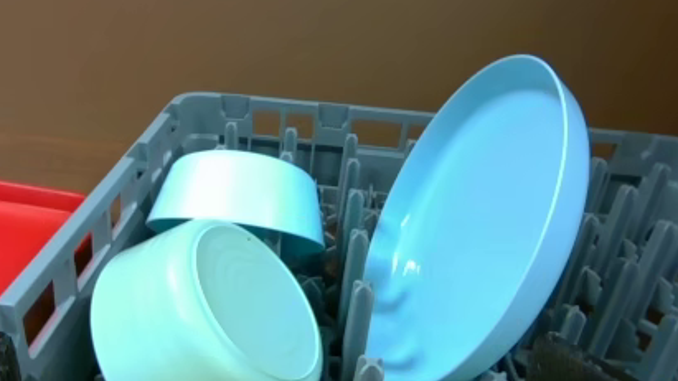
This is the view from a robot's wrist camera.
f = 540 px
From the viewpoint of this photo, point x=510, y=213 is 29.7 centimeters away.
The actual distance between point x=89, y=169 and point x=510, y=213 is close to 43.8 centimeters.
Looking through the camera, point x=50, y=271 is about 25.7 centimeters away.
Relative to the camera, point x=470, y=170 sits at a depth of 34.6 centimeters.
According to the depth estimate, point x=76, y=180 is 52.3 centimeters from the camera.
